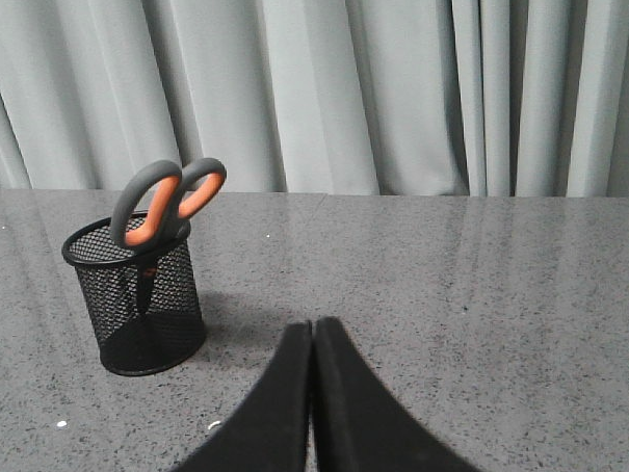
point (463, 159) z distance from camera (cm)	67.9
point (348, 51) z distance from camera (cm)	62.4
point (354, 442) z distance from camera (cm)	6.9
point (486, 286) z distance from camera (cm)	44.8
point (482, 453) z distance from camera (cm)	29.4
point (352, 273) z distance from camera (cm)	48.7
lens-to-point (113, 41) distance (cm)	66.8
